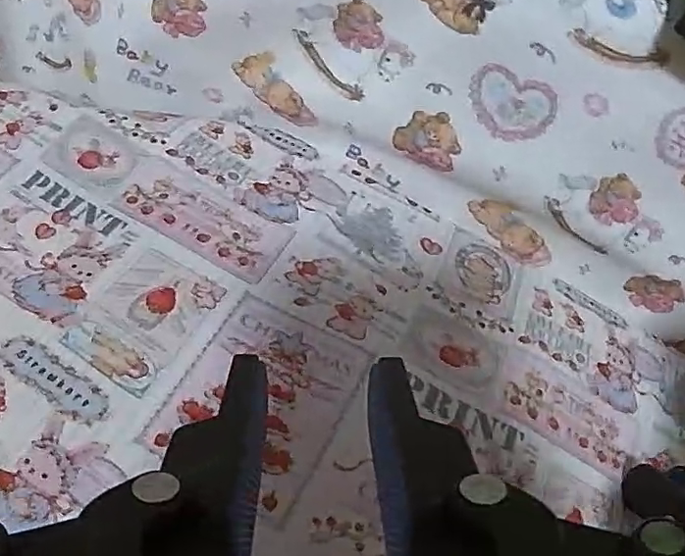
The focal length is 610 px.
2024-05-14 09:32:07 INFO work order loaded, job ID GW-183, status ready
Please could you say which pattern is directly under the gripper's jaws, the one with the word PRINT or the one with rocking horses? The pattern with the word PRINT is directly under the gripper's jaws.
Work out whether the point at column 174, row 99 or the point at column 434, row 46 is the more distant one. point at column 174, row 99
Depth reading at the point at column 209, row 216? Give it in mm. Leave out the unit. 246
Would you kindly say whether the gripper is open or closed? The gripper is open.
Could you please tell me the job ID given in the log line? The job ID is GW-183.
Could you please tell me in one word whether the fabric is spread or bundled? Spread
